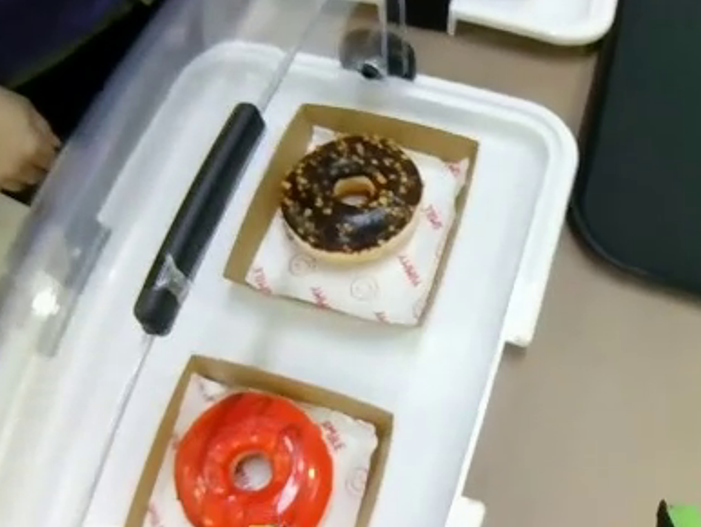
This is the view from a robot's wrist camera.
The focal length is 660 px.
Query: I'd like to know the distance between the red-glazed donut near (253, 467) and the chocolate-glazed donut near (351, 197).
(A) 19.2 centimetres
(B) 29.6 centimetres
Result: (A) 19.2 centimetres
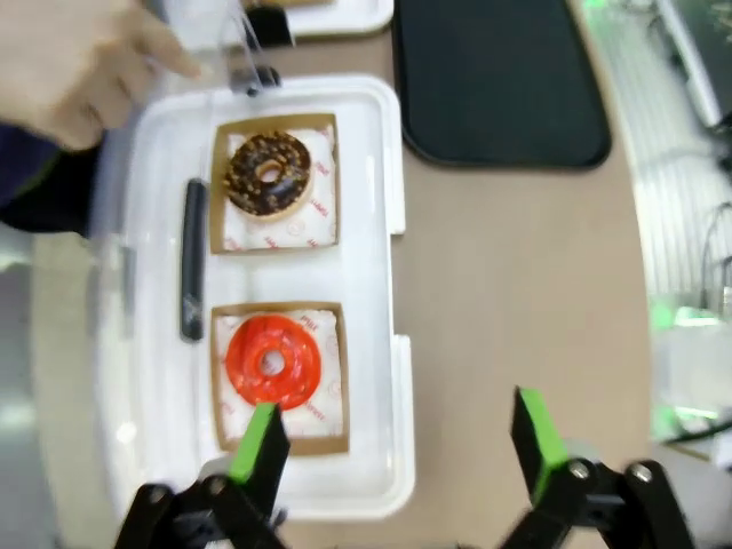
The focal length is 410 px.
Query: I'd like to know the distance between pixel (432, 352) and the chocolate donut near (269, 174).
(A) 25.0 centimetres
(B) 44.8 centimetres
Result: (A) 25.0 centimetres
